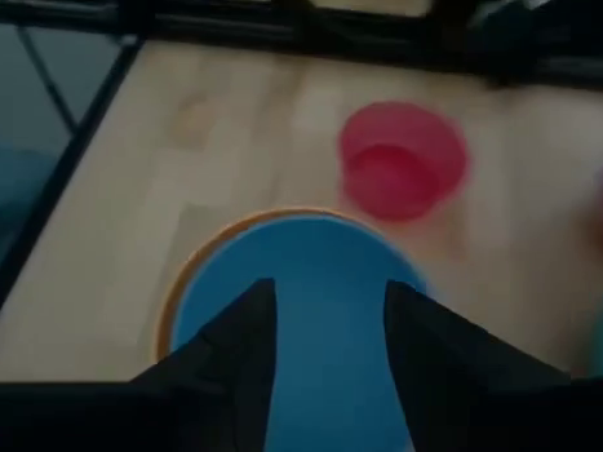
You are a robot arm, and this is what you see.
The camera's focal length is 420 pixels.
Out of the blue bowl @ (x=307, y=302) and the spot at pixel (x=190, y=435), the one further from the camera is the blue bowl @ (x=307, y=302).
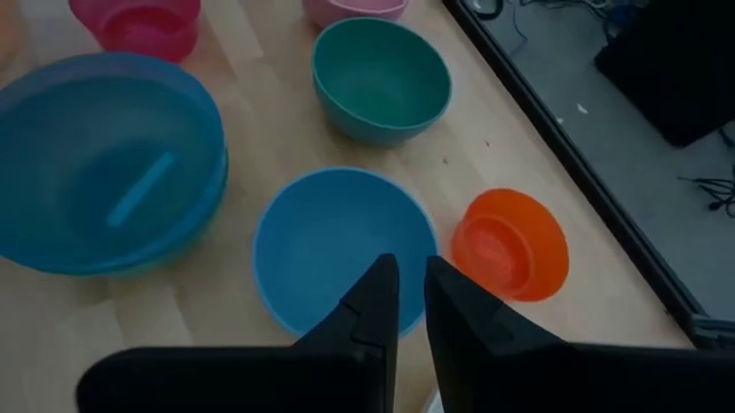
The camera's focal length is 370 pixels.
Out of the spot at pixel (x=608, y=312) and the blue bowl @ (x=339, y=248), the one further from the camera is the spot at pixel (x=608, y=312).
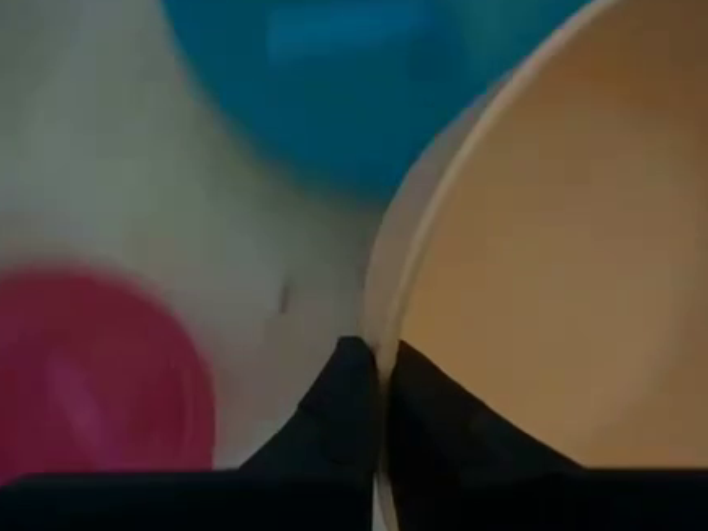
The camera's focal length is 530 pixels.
Out of the spot at pixel (x=523, y=160) and the small red bowl @ (x=30, y=404), the one further from the camera is the small red bowl @ (x=30, y=404).
